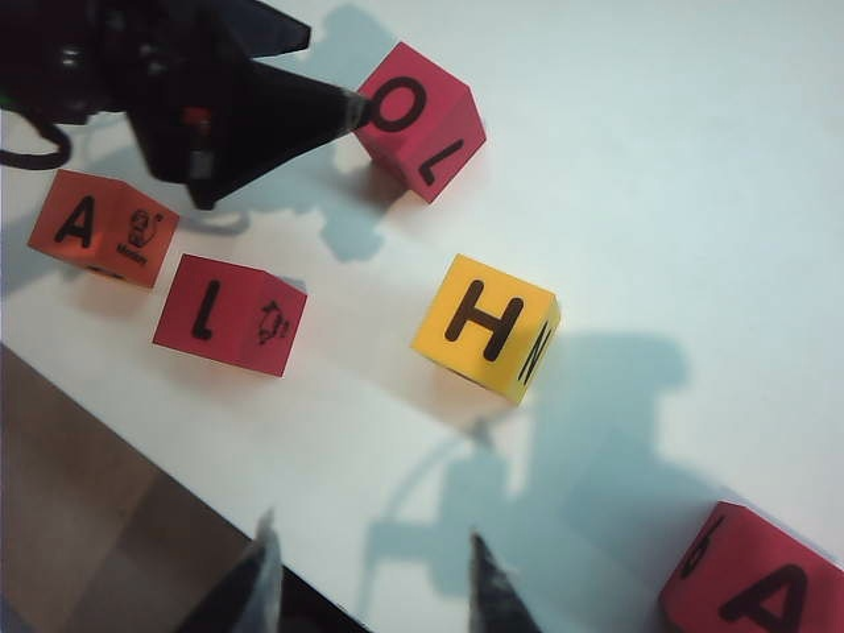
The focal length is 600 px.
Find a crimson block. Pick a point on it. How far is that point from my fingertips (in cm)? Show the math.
Where the fingertips would meet: at (373, 548), depth: about 9.6 cm
Crimson block: at (230, 313), depth: about 30.4 cm
Forward = object depth - fingertip depth = 30.4 - 9.6 = 20.8 cm
Right of the fingertips: about -9.2 cm
Down from the fingertips: about -3.8 cm
Distance = sqrt(forward^2 + right^2 + down^2) = sqrt(20.8^2 + (-9.2)^2 + (-3.8)^2) = 23.1 cm
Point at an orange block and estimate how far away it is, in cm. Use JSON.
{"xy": [98, 223], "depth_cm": 34.0}
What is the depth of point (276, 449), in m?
0.334
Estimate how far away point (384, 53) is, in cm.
37.9
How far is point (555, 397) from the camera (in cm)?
30.1
